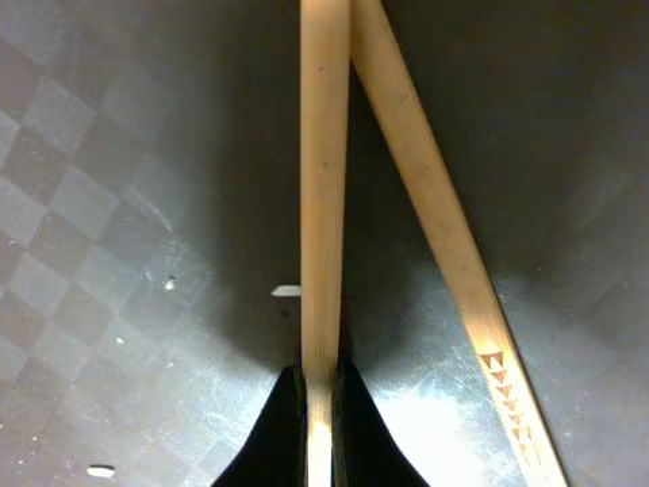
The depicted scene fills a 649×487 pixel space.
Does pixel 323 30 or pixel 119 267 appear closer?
pixel 323 30

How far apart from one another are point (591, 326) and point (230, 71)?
0.273ft

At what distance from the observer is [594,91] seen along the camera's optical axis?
0.073 m

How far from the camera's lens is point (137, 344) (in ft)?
0.325

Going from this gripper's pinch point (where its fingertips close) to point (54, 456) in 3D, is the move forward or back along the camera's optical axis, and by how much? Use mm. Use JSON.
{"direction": "forward", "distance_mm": 19}

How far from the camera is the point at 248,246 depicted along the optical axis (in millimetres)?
88

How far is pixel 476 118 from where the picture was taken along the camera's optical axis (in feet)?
0.250

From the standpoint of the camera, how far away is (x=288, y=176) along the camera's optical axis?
8.3cm

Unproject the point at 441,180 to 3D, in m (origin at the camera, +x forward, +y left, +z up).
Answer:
(0.079, -0.021, 0.011)

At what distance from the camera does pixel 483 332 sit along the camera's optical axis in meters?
0.088

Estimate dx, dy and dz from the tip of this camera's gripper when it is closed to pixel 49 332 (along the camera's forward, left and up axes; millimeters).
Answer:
(6, 62, 13)

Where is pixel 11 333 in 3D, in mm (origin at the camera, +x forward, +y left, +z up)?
(103, 76, -22)

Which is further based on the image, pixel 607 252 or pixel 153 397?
pixel 153 397

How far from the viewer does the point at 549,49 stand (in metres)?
0.072

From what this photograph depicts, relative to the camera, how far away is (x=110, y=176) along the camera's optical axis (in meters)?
0.087

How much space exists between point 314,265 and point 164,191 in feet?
0.110

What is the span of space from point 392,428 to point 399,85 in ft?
0.238

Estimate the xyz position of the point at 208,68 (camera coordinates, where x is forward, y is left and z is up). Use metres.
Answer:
(0.078, 0.021, 0.032)

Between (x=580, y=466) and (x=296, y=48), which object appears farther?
(x=580, y=466)

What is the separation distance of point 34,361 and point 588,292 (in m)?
0.124

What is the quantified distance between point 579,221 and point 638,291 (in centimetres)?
1.8

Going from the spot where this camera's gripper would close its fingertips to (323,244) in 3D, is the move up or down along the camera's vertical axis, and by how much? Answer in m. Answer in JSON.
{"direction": "up", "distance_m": 0.034}

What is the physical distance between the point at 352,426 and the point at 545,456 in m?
0.053

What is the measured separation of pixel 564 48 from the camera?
0.234 ft

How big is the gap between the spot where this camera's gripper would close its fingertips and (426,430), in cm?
2.7
